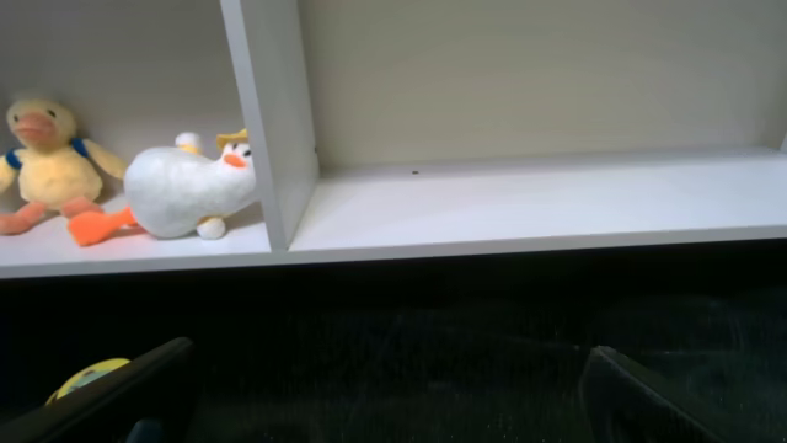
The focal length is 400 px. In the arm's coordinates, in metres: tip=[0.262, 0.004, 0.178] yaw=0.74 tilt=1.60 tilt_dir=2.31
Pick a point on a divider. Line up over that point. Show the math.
Divider: at (272, 123)
Where the gripper would land: below the image
Gap right in the image ≈ -0.089 m
Gap up in the image ≈ 0.217 m
Image right, in the arm's axes = (cos(yaw), sin(yaw)) = (cos(0.74), sin(0.74)) = (0.738, 0.674)
Image up, in the arm's axes = (-sin(yaw), cos(yaw)) = (-0.674, 0.738)
Move = gap right × image right + gap up × image up = -0.089 × (0.738, 0.674) + 0.217 × (-0.674, 0.738) = (-0.212, 0.100) m
Goal = tip + move = (0.262, 0.004) + (-0.212, 0.100) = (0.050, 0.104) m
Length of the move = √((-0.212)² + 0.100²) = 0.234 m
Lined up to begin with (within 0.02 m)? 0.234 ≥ 0.02, so no
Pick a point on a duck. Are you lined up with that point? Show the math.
Duck: at (46, 160)
Where the gripper would land: below the image
Gap right in the image ≈ -0.335 m
Gap up in the image ≈ 0.284 m
Image right, in the arm's axes = (cos(yaw), sin(yaw)) = (cos(0.74), sin(0.74)) = (0.738, 0.674)
Image up, in the arm's axes = (-sin(yaw), cos(yaw)) = (-0.674, 0.738)
Move = gap right × image right + gap up × image up = -0.335 × (0.738, 0.674) + 0.284 × (-0.674, 0.738) = (-0.439, -0.016) m
Goal = tip + move = (0.262, 0.004) + (-0.439, -0.016) = (-0.177, -0.012) m
Length of the move = √((-0.439)² + (-0.016)²) = 0.439 m
Lined up (within 0.02 m)? 0.439 ≥ 0.02, so no
